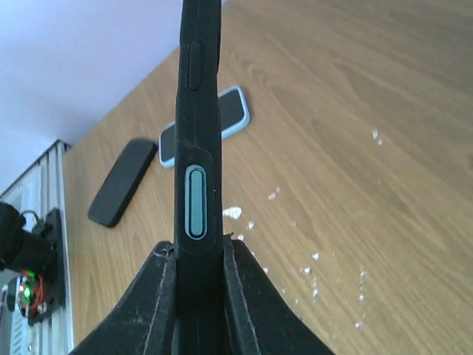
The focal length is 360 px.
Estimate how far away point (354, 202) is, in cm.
33.6
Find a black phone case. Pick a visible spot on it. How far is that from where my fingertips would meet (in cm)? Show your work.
Where the fingertips would meet: at (201, 260), depth ~ 9.6 cm
Black phone case: at (118, 189), depth ~ 55.8 cm
Forward = object depth - fingertip depth = 55.8 - 9.6 = 46.2 cm
Right of the fingertips ~ -12.8 cm
Down from the fingertips ~ 4.7 cm
Straight-line distance = sqrt(forward**2 + right**2 + down**2) = sqrt(46.2**2 + (-12.8)**2 + 4.7**2) = 48.2 cm
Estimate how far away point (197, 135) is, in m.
0.091
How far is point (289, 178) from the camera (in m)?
0.394
